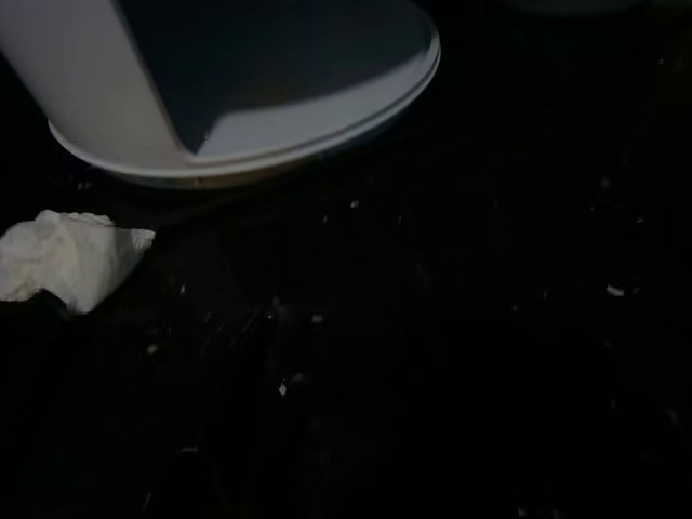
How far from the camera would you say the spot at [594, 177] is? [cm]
About 23.4 cm.

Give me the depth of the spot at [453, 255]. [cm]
About 20.7 cm.

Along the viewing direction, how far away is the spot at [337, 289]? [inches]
About 7.9 in.

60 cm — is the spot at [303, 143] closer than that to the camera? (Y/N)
Y.

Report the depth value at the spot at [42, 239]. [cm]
About 21.1 cm.

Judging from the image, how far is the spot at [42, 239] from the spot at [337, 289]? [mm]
About 145 mm.

